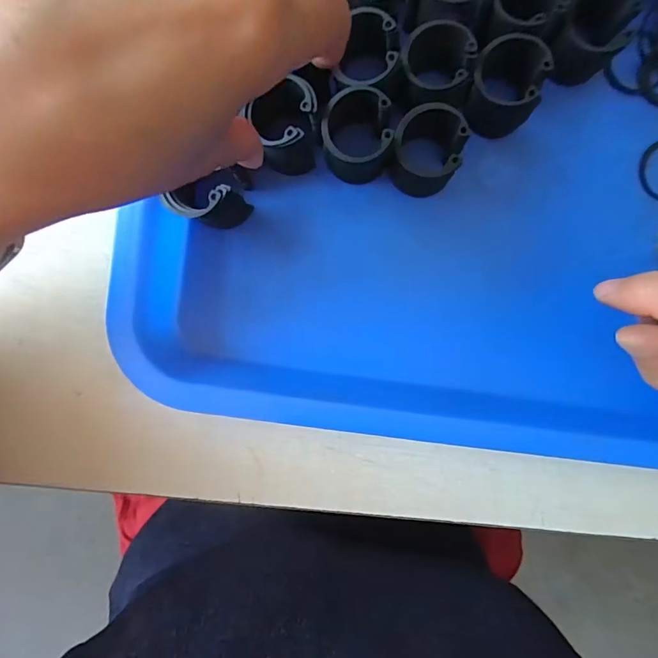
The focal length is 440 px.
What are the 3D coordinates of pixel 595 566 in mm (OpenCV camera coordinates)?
(621, 556, 1024)

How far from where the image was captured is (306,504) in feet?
0.852

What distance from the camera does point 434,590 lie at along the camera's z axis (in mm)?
224

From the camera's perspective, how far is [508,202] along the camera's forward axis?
24.9 cm

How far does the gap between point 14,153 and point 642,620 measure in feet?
4.356

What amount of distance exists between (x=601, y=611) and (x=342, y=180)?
1203 millimetres

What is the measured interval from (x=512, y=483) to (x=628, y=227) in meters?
0.164

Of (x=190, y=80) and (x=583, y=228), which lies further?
(x=583, y=228)

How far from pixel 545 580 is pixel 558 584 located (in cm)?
2.7

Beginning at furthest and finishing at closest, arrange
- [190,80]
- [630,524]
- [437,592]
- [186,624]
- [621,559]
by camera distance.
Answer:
[621,559] > [630,524] > [437,592] > [186,624] > [190,80]

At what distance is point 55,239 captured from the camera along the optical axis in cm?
24.6

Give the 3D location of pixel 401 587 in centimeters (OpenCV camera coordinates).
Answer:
(3.7, 13.1, 22.3)

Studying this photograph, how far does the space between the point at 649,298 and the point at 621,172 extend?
13.7 cm

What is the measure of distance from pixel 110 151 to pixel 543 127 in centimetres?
23.7

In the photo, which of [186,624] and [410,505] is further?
[410,505]

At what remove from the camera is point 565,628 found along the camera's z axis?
101.5 centimetres

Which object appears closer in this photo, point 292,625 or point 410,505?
point 292,625

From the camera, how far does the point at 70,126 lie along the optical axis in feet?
0.334

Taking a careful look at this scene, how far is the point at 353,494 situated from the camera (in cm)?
26.1

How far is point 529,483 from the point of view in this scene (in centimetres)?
26.7

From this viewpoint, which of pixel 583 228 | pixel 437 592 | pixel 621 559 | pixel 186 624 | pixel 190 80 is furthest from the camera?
pixel 621 559

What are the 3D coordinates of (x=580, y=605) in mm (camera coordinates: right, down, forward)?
(584, 641, 1017)

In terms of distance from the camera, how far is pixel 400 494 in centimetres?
26.2
